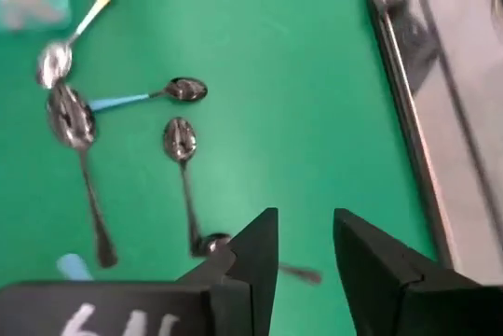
**How far to the side of the end effector does the dark spoon at (177, 140) lie? A rough figure will do.**
left by 0.14 m

**What is the remaining forward travel for the fingers to reach the dark spoon at (177, 140)? A rough figure will do.**
0.26 m

